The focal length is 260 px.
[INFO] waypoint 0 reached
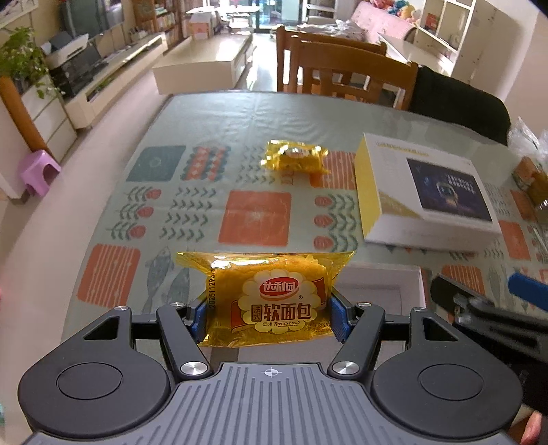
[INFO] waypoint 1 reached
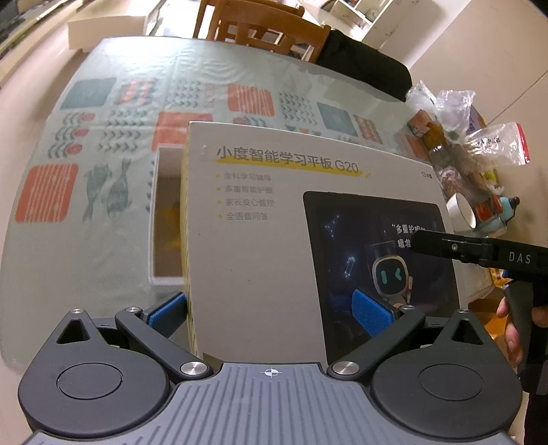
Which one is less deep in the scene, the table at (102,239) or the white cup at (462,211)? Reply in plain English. The table is nearer.
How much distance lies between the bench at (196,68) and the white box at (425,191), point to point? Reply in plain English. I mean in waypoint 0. Around 205.1 centimeters.
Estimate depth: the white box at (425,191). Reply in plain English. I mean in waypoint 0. The camera is 33.6 centimeters from the white box at (425,191).
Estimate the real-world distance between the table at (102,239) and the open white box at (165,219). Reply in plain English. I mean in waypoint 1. I get 9.2 centimeters.
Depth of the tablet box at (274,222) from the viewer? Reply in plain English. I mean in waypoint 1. Roughly 13.9 centimeters from the viewpoint.
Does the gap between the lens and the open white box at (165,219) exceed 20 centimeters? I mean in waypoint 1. Yes
